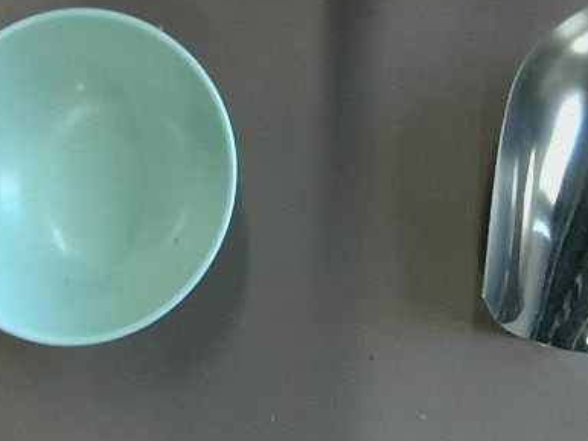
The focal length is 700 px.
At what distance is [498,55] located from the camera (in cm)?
32.2

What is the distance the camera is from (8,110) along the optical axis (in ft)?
1.041

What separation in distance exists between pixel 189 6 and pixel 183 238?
0.369ft

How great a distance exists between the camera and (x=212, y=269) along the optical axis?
1.092ft

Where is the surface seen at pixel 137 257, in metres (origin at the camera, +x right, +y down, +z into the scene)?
(-0.074, 0.017, 0.335)

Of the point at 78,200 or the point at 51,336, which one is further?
the point at 78,200

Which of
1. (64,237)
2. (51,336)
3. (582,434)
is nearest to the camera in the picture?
(51,336)

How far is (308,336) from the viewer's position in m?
0.327

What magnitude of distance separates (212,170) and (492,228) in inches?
4.79

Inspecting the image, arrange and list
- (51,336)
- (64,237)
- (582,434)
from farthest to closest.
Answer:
(64,237) > (582,434) > (51,336)

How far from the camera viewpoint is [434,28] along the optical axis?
326 mm

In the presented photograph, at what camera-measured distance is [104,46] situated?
30.5cm

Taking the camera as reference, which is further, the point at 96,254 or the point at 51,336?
the point at 96,254

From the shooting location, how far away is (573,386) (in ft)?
1.032

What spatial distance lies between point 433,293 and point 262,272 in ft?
0.258

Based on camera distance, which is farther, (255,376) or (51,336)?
(255,376)

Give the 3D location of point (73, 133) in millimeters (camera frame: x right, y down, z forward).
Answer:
(-106, -42, 338)

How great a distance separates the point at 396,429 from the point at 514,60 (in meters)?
0.176

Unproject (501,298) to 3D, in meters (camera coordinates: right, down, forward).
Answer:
(0.089, 0.033, 0.303)

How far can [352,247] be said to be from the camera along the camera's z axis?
326mm

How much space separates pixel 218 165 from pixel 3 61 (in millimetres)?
104

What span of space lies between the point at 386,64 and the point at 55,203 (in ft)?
0.561

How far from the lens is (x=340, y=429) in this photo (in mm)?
324
